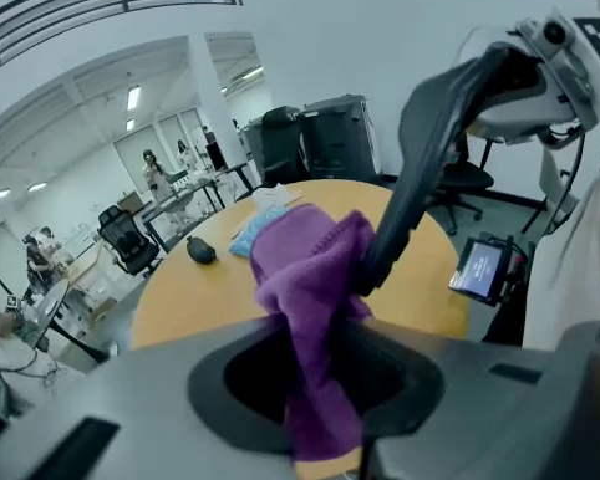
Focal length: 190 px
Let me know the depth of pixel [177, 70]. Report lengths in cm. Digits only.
228.3
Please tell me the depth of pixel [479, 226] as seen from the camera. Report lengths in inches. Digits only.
48.8
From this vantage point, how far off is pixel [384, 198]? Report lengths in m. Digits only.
0.617
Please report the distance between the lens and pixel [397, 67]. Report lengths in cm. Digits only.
118.3
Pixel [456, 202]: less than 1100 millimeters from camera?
No.
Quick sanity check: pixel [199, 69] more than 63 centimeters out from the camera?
Yes.
